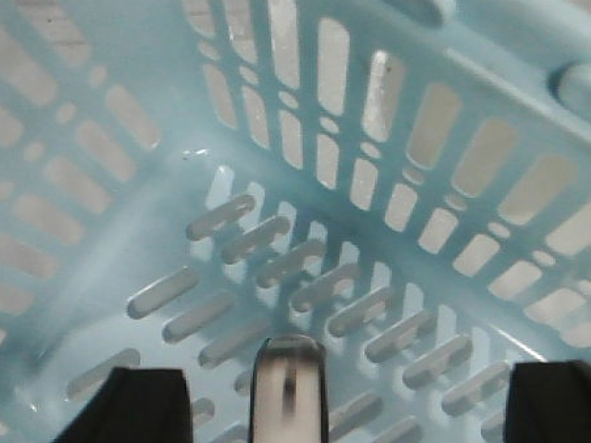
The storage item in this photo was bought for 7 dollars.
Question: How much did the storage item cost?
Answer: 7 dollars

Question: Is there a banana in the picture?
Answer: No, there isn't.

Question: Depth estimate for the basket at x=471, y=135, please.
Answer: 19.6 centimeters.

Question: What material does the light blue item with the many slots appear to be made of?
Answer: It appears to be made of plastic.

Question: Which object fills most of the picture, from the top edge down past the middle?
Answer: A light blue basket

